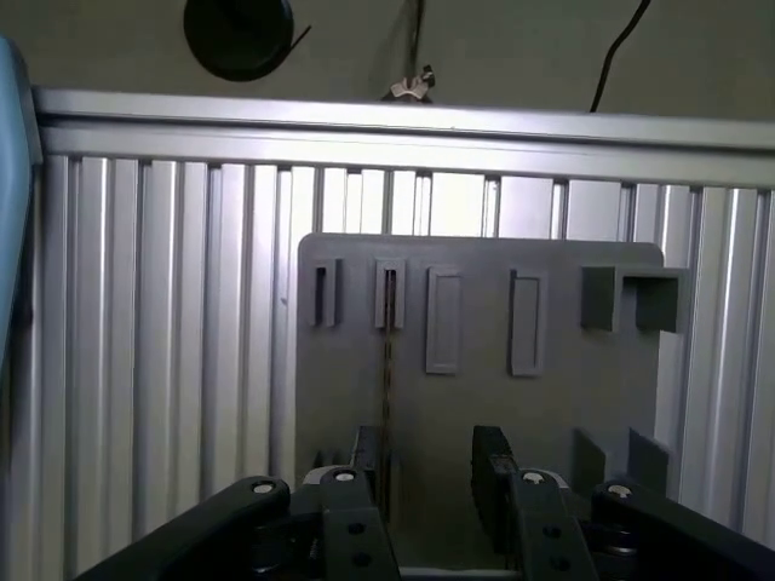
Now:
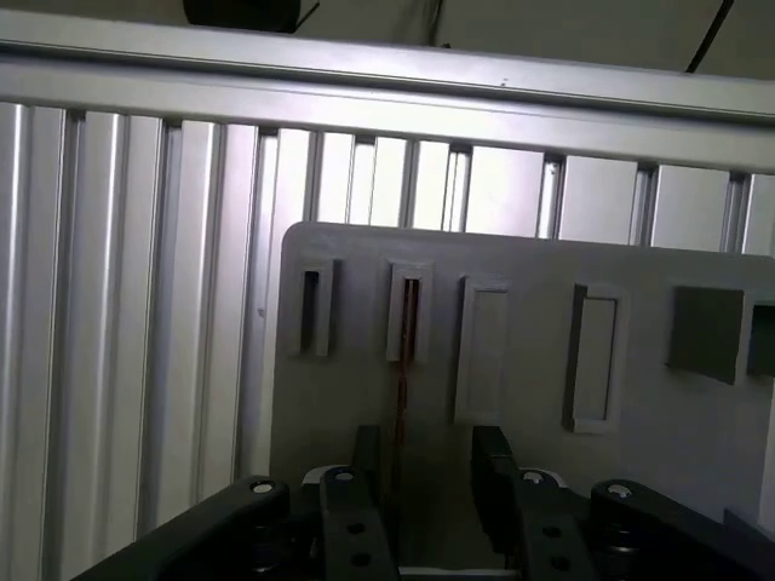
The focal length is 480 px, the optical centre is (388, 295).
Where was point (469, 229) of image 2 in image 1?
[432, 232]
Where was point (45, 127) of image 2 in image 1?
[123, 174]
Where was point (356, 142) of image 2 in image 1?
[348, 173]
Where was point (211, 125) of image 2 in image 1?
[242, 166]
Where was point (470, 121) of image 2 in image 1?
[429, 155]
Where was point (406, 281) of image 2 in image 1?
[386, 271]
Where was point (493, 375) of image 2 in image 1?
[453, 337]
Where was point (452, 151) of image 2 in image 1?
[418, 176]
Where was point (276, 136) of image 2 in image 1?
[290, 171]
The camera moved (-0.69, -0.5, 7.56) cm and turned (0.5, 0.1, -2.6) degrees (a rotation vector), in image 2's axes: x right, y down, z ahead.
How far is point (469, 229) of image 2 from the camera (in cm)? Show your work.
Match in image 1: (432, 232)
Lens distortion: small
Without the rotation = (432, 232) rotated by (-0.5, -0.1, 2.6) degrees = (434, 238)
Parallax in x = 434 - 469 = -35 px
Pixels from centre = 434 - 388 = 46 px
Depth = (focal length * move right - pixels from centre * move ahead) / parallax = (480 * (-0.69) - 46 * 7.56) / (-35) = (-331.2 - 347.76) / (-35) = -678.96 / (-35) = 19.4 cm
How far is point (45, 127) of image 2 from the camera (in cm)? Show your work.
Match in image 1: (123, 174)
Lens distortion: small
Without the rotation = (123, 174) rotated by (-0.5, -0.1, 2.6) degrees = (128, 166)
Parallax in x = 128 - 45 = 83 px
Pixels from centre = 128 - 388 = -260 px
Depth = (focal length * move right - pixels from centre * move ahead) / parallax = (480 * (-0.69) - (-260) * 7.56) / 83 = (-331.2 - (-1965.6)) / 83 = 1634.4 / 83 = 19.7 cm
